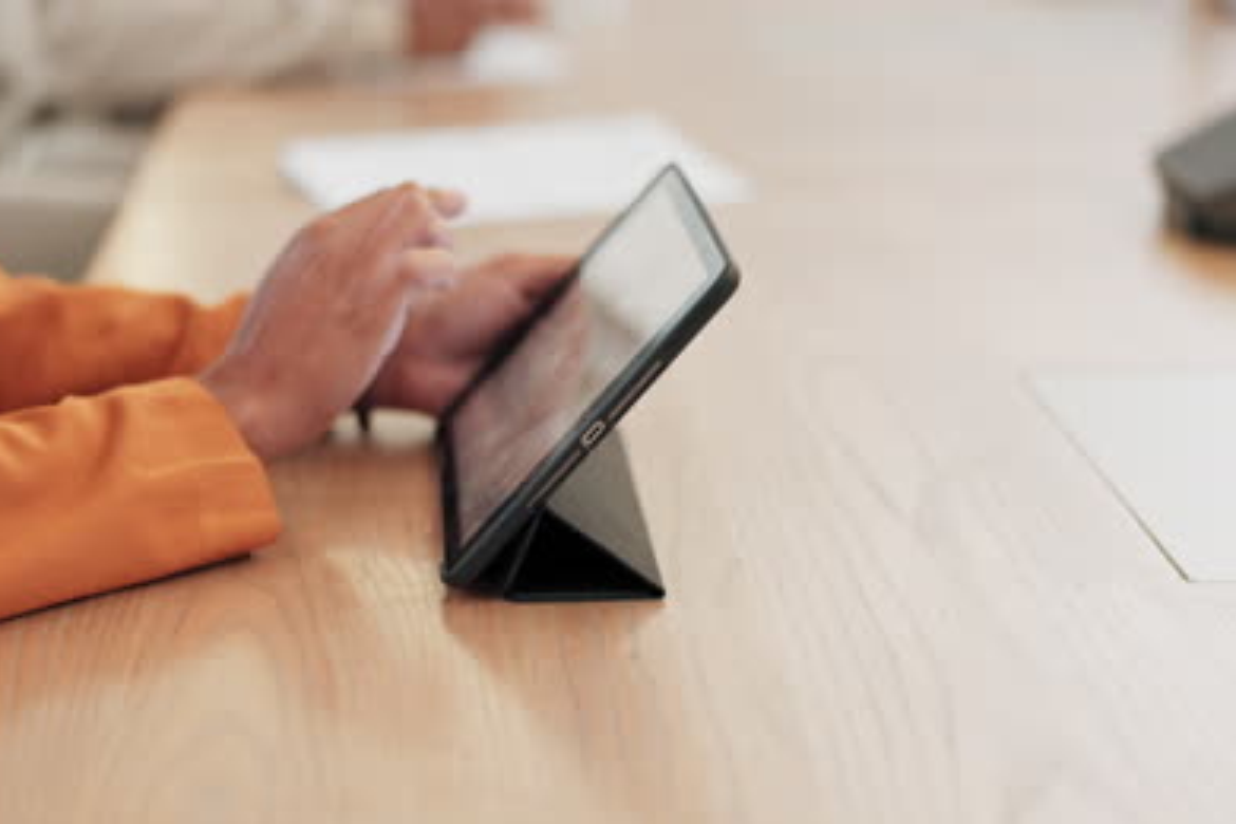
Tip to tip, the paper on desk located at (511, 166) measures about 1 foot.
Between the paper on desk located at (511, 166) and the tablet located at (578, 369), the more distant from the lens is the paper on desk.
